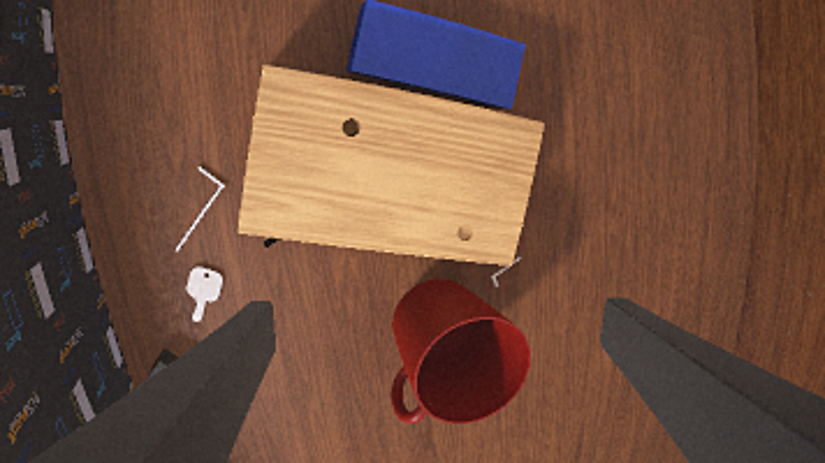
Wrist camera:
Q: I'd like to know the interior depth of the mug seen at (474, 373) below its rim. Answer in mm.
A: 92 millimetres
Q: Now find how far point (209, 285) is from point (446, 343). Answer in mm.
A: 212 millimetres
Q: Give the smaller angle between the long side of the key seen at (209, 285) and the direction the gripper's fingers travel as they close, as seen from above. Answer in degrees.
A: 70°
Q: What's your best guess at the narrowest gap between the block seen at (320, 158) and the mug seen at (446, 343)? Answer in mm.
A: 34 millimetres
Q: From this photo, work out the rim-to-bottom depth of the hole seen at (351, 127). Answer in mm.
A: 14 millimetres
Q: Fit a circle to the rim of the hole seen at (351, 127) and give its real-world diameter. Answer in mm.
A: 11 millimetres
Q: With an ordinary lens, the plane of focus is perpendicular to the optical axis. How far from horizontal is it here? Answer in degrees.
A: 22°
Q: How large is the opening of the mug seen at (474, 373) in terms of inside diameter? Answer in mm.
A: 88 millimetres
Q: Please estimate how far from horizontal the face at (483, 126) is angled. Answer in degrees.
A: 0°
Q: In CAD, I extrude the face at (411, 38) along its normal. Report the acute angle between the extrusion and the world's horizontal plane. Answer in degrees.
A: 90°
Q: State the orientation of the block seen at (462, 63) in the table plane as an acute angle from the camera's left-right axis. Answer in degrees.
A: 13°
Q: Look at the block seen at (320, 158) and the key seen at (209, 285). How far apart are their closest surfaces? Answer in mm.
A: 57 millimetres
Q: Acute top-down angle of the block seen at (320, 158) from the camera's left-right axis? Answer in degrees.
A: 12°
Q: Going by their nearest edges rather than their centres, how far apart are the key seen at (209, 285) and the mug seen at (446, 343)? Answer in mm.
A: 146 millimetres
